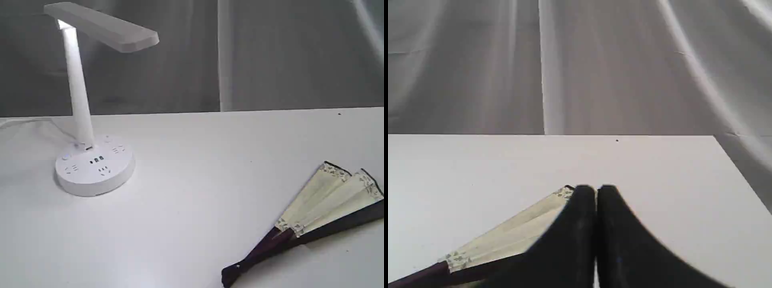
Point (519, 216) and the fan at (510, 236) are 1.4 inches apart.
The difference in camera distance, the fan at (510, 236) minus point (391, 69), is -38.1 inches.
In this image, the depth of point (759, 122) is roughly 56.2 inches.
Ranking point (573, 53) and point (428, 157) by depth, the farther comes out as point (573, 53).
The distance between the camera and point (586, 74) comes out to 52.8 inches.
